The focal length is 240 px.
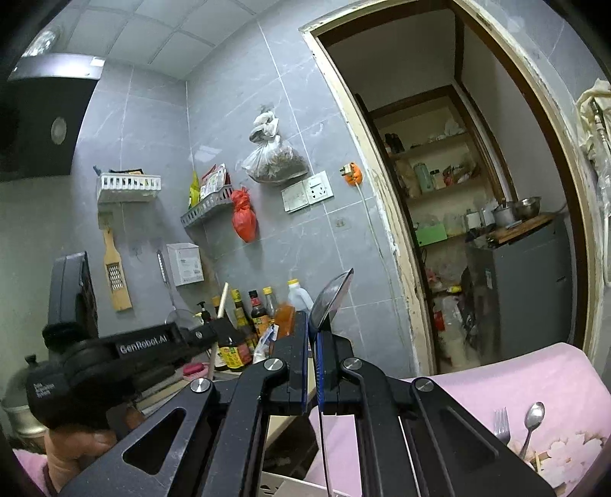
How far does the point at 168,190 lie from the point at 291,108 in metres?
0.62

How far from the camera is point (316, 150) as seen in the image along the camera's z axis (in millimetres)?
699

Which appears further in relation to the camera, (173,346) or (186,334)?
(186,334)

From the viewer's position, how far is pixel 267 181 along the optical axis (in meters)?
0.71

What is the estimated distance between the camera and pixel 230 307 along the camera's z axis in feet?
2.98

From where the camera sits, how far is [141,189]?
64.5 centimetres

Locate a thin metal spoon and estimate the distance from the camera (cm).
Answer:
(331, 292), 11.5 cm

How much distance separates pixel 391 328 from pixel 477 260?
0.75 metres

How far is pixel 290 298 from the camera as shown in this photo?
731mm

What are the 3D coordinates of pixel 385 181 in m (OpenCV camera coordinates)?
(0.229, -0.224, 0.638)

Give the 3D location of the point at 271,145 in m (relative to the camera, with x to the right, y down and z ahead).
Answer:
(-0.114, -0.361, 0.683)

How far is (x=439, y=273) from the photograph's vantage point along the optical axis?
1.71 m

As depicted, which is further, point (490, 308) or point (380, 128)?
point (380, 128)

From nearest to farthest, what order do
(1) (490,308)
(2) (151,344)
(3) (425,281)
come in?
(2) (151,344) → (1) (490,308) → (3) (425,281)

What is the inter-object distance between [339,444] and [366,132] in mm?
778

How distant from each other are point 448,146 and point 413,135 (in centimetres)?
32.8

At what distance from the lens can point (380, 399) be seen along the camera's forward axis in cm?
6.1

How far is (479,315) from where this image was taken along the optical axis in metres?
1.14
